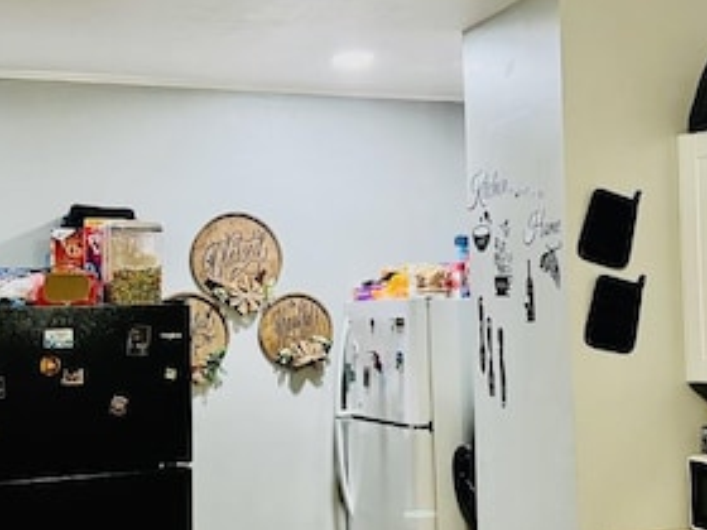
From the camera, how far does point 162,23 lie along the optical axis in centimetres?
367

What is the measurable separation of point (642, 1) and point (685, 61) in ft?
0.70

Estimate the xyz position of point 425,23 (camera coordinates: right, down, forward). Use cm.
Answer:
(23, -76, 371)

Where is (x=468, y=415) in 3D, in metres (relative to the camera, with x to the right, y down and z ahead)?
(0.40, 0.53, 4.12)

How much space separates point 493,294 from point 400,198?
1.34 meters

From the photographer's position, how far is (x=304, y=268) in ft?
15.6

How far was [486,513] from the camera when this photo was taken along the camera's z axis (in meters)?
3.69

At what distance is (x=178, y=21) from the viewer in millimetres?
3637

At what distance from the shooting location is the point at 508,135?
3523 millimetres

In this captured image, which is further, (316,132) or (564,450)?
(316,132)

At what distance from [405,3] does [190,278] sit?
5.15 ft

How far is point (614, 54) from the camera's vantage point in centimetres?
328

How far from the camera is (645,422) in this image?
3.27m

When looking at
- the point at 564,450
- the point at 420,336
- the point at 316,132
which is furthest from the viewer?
the point at 316,132

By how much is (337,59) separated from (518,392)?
1.42 m

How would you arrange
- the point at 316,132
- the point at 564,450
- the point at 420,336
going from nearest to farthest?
1. the point at 564,450
2. the point at 420,336
3. the point at 316,132

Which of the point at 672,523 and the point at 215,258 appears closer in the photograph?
the point at 672,523

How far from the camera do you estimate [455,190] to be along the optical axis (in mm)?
5005

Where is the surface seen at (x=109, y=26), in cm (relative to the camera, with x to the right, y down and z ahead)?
(-75, -74, 368)

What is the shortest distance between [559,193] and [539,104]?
277 mm

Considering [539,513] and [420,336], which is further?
[420,336]

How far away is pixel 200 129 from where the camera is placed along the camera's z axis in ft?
15.2

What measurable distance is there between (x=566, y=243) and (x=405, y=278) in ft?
3.81
